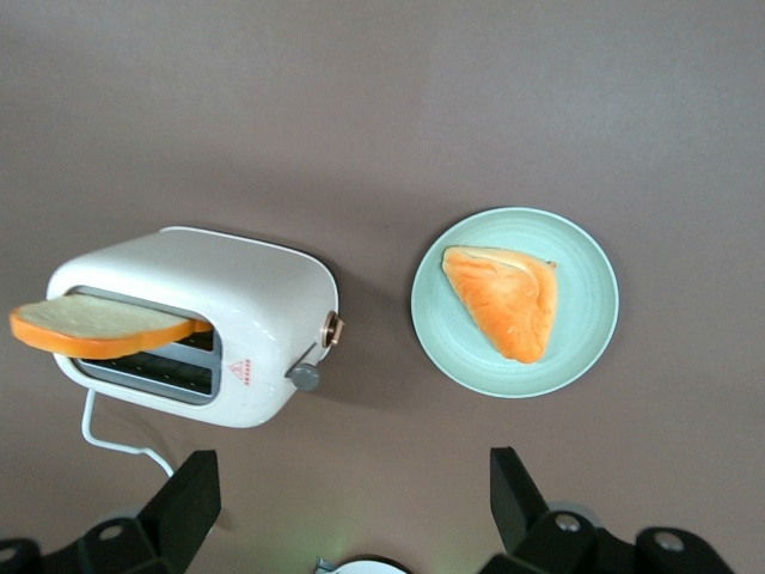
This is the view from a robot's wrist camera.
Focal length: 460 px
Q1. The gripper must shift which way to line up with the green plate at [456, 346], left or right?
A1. Right!

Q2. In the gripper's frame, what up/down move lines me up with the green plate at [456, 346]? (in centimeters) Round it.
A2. Go 5 cm down.

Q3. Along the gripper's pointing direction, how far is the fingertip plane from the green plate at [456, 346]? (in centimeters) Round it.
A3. That'd be 34 cm.

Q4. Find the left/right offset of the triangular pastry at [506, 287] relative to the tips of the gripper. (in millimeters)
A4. About 119 mm right, I think.

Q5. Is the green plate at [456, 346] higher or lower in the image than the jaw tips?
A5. In the image, the green plate at [456, 346] appears higher than the jaw tips.

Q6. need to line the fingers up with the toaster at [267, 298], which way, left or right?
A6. left

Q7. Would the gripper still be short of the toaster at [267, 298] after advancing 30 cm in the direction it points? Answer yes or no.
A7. No.

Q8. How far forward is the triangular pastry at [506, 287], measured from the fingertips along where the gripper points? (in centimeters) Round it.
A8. Around 28 cm forward.

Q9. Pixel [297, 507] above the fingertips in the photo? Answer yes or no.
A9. No.

